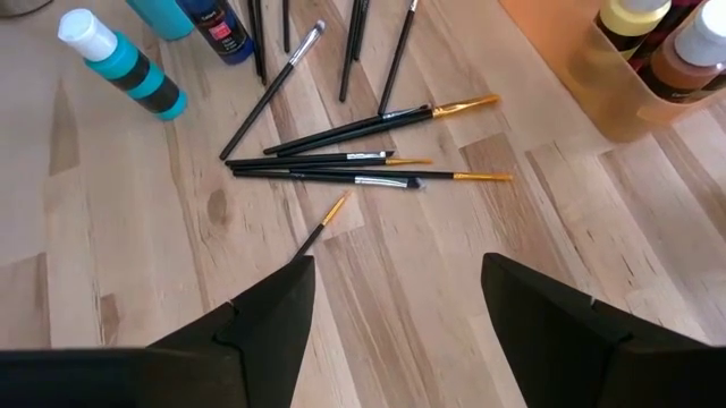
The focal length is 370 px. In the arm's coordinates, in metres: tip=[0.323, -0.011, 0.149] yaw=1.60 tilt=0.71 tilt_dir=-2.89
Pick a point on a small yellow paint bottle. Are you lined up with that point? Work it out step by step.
Small yellow paint bottle: pixel (629, 17)
Spot straight below the gripper: (428, 303)
Gap right in the image ≈ 0.129 m
Gap up in the image ≈ 0.157 m
Image right, in the arm's axes = (cos(yaw), sin(yaw)) = (cos(1.60), sin(1.60)) = (-0.029, 1.000)
Image up, in the arm's axes = (-sin(yaw), cos(yaw)) = (-1.000, -0.029)
Move = gap right * image right + gap up * image up = 0.129 * (-0.029, 1.000) + 0.157 * (-1.000, -0.029) = (-0.161, 0.124) m
Target = tip + move = (0.323, -0.011) + (-0.161, 0.124) = (0.162, 0.113) m
Distance to move = sqrt((-0.161)^2 + 0.124^2) = 0.203 m
Lined up (within 0.02 m)? 0.203 >= 0.02, so no
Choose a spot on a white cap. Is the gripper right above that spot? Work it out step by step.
White cap: pixel (84, 33)
Spot straight below the gripper: (428, 303)
Gap right in the image ≈ -0.212 m
Gap up in the image ≈ 0.166 m
Image right, in the arm's axes = (cos(yaw), sin(yaw)) = (cos(1.60), sin(1.60)) = (-0.029, 1.000)
Image up, in the arm's axes = (-sin(yaw), cos(yaw)) = (-1.000, -0.029)
Move = gap right * image right + gap up * image up = -0.212 * (-0.029, 1.000) + 0.166 * (-1.000, -0.029) = (-0.160, -0.217) m
Target = tip + move = (0.323, -0.011) + (-0.160, -0.217) = (0.163, -0.228) m
Distance to move = sqrt((-0.160)^2 + (-0.217)^2) = 0.270 m
Lined up (within 0.02 m)? 0.270 >= 0.02, so no
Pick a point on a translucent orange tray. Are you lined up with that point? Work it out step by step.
Translucent orange tray: pixel (626, 111)
Spot straight below the gripper: (428, 303)
Gap right in the image ≈ 0.134 m
Gap up in the image ≈ 0.116 m
Image right, in the arm's axes = (cos(yaw), sin(yaw)) = (cos(1.60), sin(1.60)) = (-0.029, 1.000)
Image up, in the arm's axes = (-sin(yaw), cos(yaw)) = (-1.000, -0.029)
Move = gap right * image right + gap up * image up = 0.134 * (-0.029, 1.000) + 0.116 * (-1.000, -0.029) = (-0.120, 0.131) m
Target = tip + move = (0.323, -0.011) + (-0.120, 0.131) = (0.203, 0.120) m
Distance to move = sqrt((-0.120)^2 + 0.131^2) = 0.178 m
Lined up (within 0.02 m)? 0.178 >= 0.02, so no
